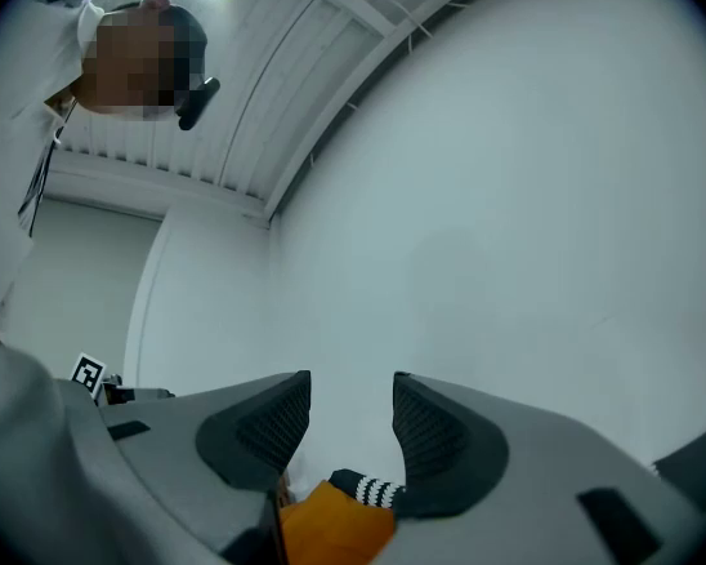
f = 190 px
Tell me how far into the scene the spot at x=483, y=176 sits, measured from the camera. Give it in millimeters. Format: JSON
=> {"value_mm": 484}
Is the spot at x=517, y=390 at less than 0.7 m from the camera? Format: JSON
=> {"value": true}
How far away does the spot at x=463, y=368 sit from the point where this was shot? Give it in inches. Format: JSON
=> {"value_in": 18.5}
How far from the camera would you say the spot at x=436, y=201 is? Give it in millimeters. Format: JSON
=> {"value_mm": 610}
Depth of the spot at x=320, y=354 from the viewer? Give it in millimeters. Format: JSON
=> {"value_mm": 985}
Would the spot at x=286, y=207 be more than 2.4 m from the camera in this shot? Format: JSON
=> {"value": false}
